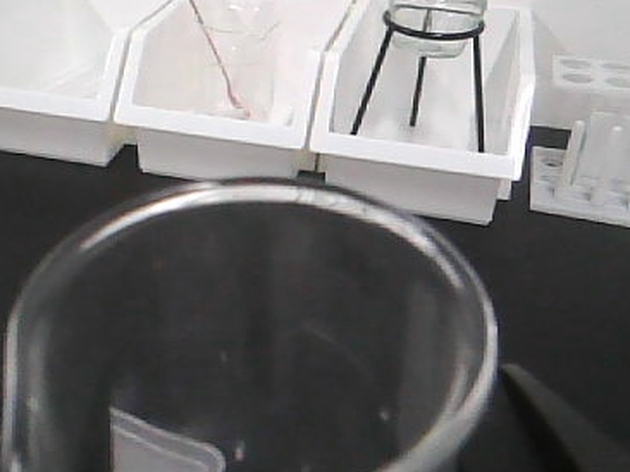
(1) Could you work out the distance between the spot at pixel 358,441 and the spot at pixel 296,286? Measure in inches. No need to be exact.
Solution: around 1 inch
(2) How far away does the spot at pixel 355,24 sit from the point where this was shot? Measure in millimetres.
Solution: around 715 millimetres
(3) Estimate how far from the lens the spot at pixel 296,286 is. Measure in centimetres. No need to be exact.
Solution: around 12 centimetres
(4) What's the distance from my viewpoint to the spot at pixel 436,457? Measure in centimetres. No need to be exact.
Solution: around 8 centimetres
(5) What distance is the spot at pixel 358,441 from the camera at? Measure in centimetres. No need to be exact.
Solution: around 12 centimetres
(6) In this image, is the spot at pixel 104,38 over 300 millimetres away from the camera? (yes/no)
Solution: yes
